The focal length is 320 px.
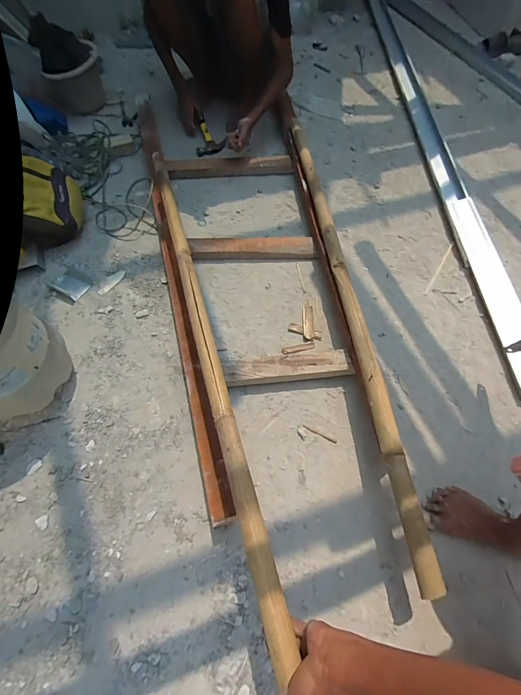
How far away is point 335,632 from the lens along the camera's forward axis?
36.5 cm

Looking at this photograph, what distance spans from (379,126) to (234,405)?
4.516ft

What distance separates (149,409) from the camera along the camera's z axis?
78.6 centimetres

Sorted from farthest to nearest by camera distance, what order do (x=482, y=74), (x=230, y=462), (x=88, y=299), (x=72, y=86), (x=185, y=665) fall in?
(x=482, y=74) → (x=72, y=86) → (x=88, y=299) → (x=185, y=665) → (x=230, y=462)

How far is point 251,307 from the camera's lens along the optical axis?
0.926m

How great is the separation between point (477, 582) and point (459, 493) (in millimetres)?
170

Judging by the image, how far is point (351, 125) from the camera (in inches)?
53.01

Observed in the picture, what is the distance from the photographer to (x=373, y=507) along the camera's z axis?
70.8 cm

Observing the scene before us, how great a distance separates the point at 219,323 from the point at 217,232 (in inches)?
13.87

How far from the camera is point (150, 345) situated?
33.79 inches

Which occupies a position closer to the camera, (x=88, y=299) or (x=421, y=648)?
(x=421, y=648)

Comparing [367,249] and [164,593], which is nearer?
[164,593]

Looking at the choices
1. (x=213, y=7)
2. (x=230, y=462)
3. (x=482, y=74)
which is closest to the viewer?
(x=230, y=462)

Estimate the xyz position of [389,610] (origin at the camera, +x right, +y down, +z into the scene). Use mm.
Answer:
(255, 520, 627)

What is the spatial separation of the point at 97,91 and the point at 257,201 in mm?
816

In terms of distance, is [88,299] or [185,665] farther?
[88,299]

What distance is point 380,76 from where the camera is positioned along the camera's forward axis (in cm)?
154.2

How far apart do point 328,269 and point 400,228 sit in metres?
0.410

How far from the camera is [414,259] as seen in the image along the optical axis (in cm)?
104.1

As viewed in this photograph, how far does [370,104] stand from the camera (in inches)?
58.56

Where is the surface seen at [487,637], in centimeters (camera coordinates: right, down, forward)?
(44.4, 56.8, 62.0)

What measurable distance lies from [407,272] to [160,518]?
3.220 ft

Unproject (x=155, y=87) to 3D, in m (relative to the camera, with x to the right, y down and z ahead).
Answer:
(-0.443, -1.100, 1.340)
